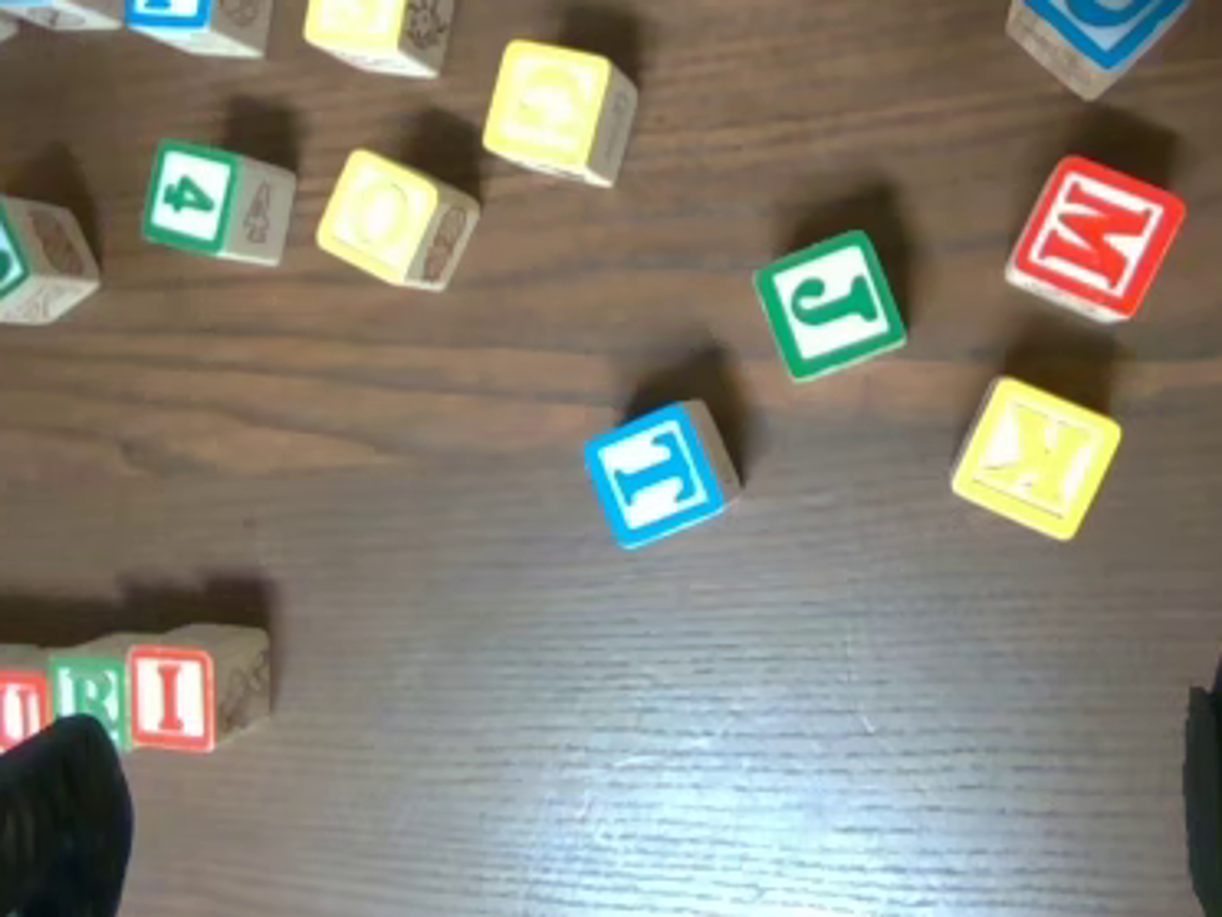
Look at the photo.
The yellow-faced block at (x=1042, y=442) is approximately 1.2 in in width.
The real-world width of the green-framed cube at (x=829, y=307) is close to 1.2 in.
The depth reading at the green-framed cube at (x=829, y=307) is 10.4 in.
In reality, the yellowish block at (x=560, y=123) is 1.5 in wide.
